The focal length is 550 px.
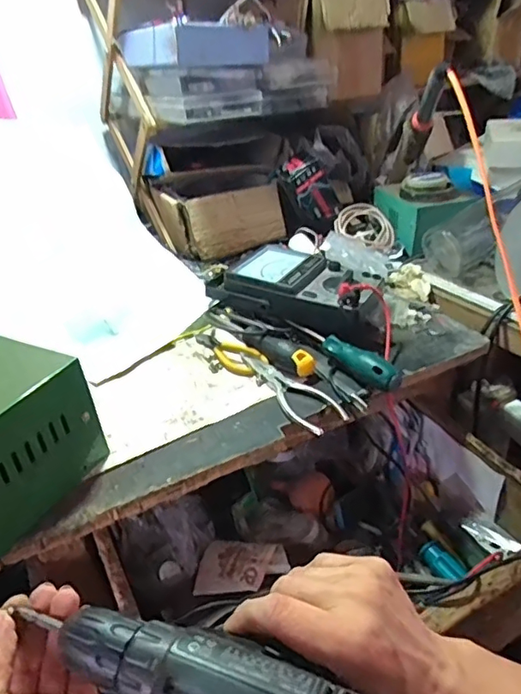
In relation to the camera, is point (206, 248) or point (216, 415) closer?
point (216, 415)

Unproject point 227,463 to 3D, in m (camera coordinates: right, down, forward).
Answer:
(-0.029, 0.102, 0.475)

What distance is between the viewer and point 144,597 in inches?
20.85

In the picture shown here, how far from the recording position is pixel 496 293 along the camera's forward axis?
26.41 inches

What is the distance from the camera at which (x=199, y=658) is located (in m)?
0.287

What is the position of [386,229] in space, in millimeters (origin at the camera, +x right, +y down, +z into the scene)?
(181, -168, 781)

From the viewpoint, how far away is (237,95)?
0.691 meters

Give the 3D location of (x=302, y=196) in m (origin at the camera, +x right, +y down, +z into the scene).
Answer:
(0.059, -0.213, 0.776)

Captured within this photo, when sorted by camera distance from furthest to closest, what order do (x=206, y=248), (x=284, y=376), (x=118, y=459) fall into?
(x=206, y=248)
(x=284, y=376)
(x=118, y=459)

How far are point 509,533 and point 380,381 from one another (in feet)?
0.731

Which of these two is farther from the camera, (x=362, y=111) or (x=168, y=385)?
(x=362, y=111)

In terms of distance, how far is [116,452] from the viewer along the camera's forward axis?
48.8 centimetres

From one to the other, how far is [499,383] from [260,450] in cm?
39.0

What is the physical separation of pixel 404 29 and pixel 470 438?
65.0cm

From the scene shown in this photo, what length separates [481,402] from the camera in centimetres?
67.3

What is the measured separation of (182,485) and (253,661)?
0.192 metres

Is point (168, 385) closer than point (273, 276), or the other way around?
point (168, 385)

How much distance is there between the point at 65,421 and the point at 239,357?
0.213 metres

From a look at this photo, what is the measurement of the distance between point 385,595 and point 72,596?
192mm

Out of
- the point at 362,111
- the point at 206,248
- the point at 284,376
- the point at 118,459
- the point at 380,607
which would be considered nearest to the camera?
the point at 380,607

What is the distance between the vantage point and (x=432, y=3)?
847mm

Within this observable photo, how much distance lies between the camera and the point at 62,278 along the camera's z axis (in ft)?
2.159

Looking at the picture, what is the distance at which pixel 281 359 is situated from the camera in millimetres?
572
